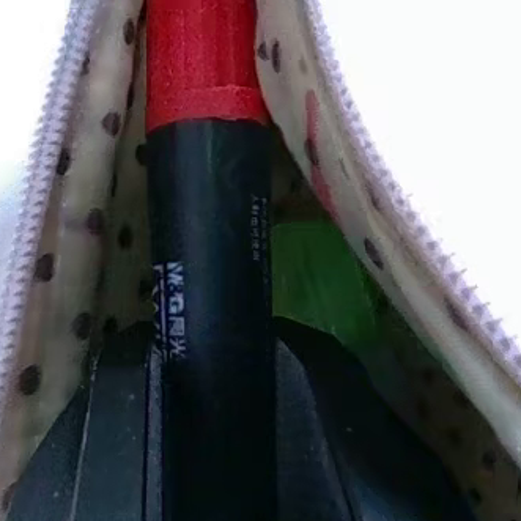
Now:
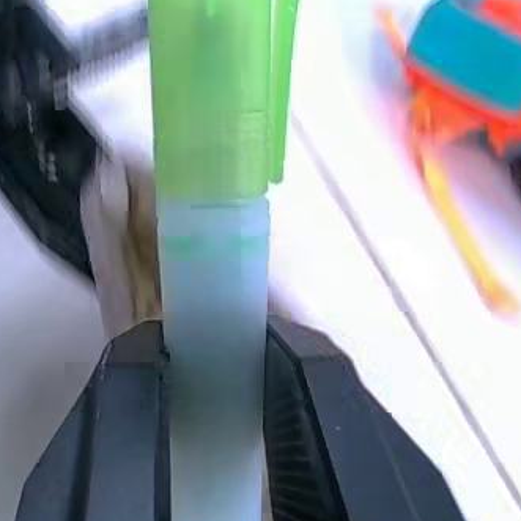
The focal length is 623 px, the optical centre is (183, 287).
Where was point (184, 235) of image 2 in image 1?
moved
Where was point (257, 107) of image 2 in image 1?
moved
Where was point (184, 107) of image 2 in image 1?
moved
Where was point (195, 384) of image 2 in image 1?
moved
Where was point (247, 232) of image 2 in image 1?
moved
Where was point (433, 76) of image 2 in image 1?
out of view
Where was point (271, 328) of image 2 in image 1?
on the gripper
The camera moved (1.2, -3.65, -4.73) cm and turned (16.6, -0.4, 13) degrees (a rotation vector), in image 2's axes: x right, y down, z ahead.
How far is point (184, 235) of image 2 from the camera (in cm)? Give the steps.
In image 1: it moved, so can't triangulate
Estimated depth: about 8.6 cm
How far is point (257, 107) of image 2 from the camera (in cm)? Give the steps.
In image 1: it moved, so can't triangulate
Estimated depth: about 8.3 cm
